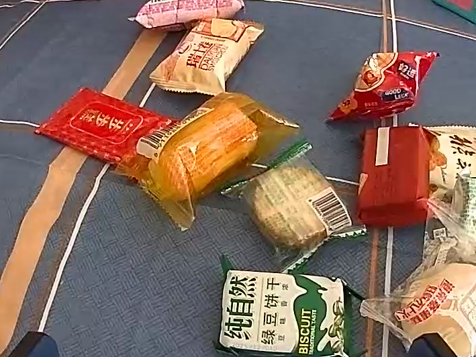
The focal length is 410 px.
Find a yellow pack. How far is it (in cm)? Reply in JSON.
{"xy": [209, 154], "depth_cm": 24.1}
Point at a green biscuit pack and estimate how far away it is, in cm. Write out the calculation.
Pixel: (281, 316)
Endpoints: (221, 306), (346, 314)
Span in the image = √((346 − 221)² + (314 − 306)²) = 125 px
Real span ≈ 6.2 cm
Distance = focal length × real span ÷ span in the image = 410 × 6.2 ÷ 125 = 20.3 cm
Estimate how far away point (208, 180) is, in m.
0.247
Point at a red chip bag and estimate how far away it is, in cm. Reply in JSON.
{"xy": [387, 84], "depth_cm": 25.6}
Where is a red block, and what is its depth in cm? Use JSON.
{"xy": [392, 175], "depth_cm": 23.3}
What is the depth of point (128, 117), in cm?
29.9
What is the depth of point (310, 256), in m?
0.235
